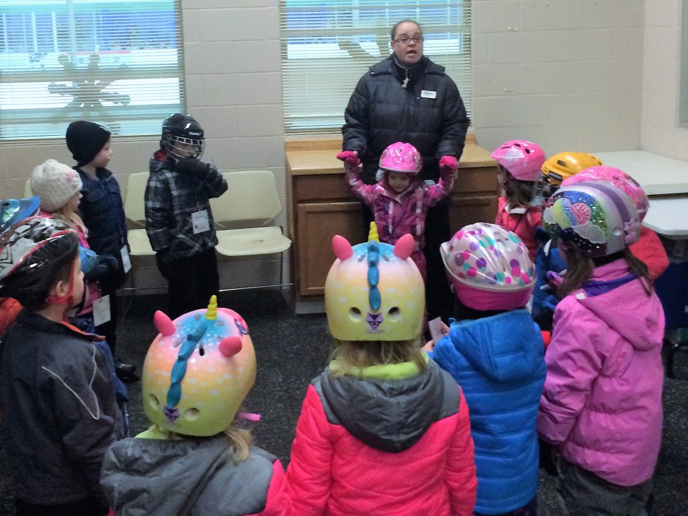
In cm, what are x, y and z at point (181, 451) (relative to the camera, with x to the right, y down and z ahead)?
(-32, 38, 163)

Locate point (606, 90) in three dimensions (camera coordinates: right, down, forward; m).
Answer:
(1.82, -1.16, 5.80)

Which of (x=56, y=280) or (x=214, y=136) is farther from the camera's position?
(x=214, y=136)

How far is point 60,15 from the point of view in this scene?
5312 millimetres

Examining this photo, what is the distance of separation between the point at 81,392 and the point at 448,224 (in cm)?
318

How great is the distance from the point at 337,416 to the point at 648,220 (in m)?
2.51

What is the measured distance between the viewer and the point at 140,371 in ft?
14.6

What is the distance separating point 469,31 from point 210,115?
71.5 inches

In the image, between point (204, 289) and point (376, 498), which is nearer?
point (376, 498)

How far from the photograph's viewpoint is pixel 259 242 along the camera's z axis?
17.3 feet

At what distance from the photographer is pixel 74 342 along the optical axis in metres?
2.04

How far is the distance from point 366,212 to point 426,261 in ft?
1.50

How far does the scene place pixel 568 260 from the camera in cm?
231

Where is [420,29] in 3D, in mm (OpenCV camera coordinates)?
(435, -1300, 4766)

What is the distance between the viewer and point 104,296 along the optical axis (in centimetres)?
371

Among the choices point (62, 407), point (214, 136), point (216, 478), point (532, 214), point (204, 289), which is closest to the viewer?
point (216, 478)

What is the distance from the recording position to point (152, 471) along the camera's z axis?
162 cm

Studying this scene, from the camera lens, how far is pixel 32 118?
5402 millimetres

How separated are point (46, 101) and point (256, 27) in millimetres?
1445

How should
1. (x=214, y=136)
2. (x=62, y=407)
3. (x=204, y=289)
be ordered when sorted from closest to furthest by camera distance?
(x=62, y=407)
(x=204, y=289)
(x=214, y=136)

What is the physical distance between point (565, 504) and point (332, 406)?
912 millimetres

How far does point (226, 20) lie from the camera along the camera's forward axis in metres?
5.34

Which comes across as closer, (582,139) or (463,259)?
(463,259)
